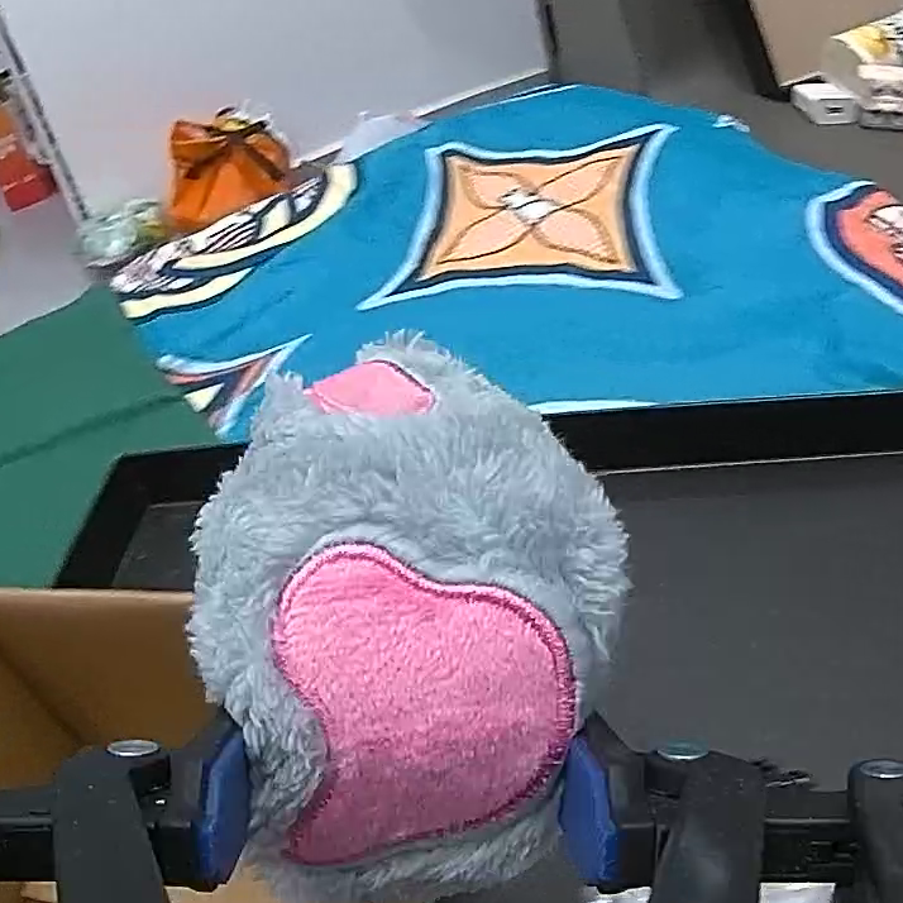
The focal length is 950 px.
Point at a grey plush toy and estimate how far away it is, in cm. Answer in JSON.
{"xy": [409, 567], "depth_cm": 11.6}
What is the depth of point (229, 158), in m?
1.325
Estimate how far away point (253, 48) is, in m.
1.410
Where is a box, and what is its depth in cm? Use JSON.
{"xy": [29, 675], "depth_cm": 31.1}
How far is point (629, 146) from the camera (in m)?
0.576
